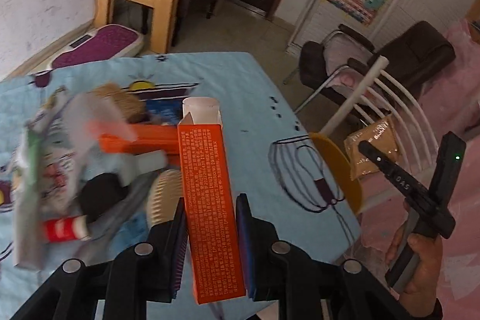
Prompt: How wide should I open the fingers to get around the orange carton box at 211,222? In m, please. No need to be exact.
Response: 0.02 meters

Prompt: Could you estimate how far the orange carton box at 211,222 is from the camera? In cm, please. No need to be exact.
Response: 11 centimeters

